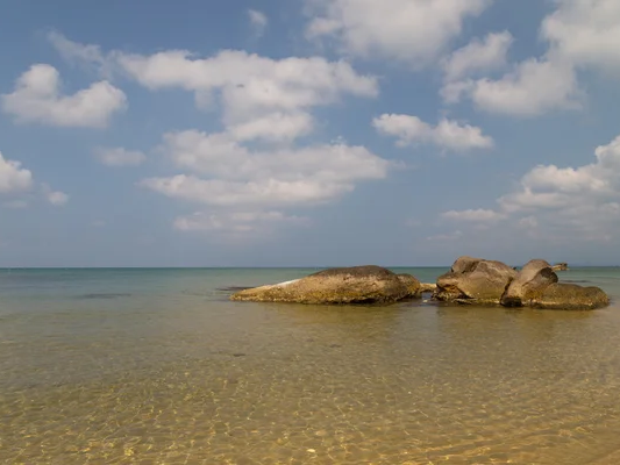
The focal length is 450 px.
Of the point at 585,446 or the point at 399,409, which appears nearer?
the point at 585,446

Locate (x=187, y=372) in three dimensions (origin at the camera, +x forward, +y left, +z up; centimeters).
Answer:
(1093, 303, -348)

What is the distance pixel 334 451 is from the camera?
651 centimetres

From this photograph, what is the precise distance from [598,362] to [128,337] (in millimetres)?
14610

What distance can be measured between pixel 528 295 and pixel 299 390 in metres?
20.8

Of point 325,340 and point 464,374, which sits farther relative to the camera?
point 325,340

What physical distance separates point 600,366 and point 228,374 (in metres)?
9.33

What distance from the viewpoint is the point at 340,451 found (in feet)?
21.4

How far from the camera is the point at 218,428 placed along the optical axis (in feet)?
24.2

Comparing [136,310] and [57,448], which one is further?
[136,310]

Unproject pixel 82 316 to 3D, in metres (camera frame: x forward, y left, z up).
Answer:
(21.71, 11.30, -4.20)

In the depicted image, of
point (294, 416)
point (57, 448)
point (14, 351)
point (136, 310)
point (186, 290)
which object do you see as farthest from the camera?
point (186, 290)

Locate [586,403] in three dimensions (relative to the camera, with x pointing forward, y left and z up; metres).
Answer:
(8.61, -5.23, -3.25)

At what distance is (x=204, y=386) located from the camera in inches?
383

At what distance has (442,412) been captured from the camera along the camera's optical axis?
320 inches

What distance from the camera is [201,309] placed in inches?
995

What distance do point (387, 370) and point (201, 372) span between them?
460 centimetres

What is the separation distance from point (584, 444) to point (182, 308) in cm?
2245

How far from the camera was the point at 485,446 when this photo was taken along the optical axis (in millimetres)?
6701

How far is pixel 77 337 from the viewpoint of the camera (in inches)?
613

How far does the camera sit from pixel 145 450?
6.50m

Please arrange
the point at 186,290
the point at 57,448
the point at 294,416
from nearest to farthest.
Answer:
the point at 57,448 → the point at 294,416 → the point at 186,290

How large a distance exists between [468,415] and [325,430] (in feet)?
8.68
